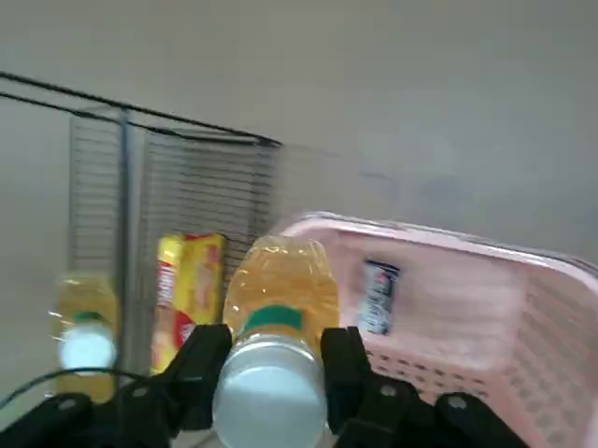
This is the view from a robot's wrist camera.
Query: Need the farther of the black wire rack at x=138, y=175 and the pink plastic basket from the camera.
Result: The black wire rack.
